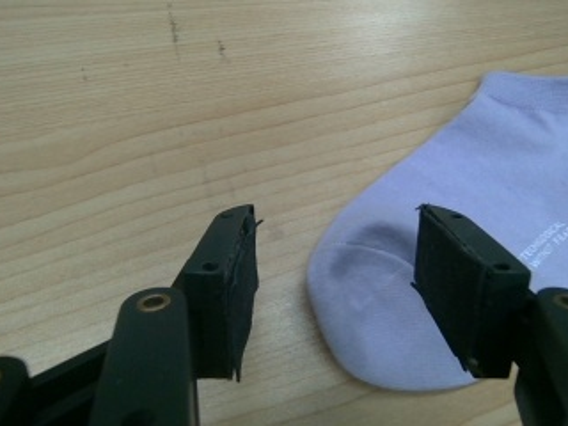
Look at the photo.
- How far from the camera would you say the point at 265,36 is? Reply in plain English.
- In camera coordinates, the point at 265,36 has a depth of 19.4 cm.
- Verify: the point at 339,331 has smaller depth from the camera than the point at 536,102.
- yes
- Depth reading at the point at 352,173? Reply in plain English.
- The range from the camera to the point at 352,173 is 16.0 cm.
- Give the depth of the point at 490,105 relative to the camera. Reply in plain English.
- The point at 490,105 lies at roughly 16.6 cm from the camera.
